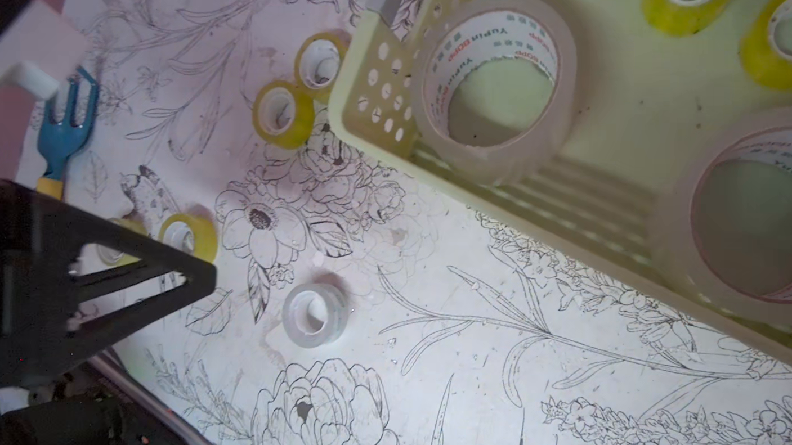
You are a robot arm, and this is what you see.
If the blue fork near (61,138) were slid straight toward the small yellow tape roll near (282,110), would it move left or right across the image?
Right.

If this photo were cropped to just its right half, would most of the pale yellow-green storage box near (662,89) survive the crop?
Yes.

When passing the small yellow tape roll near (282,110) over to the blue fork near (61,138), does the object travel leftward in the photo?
Yes.

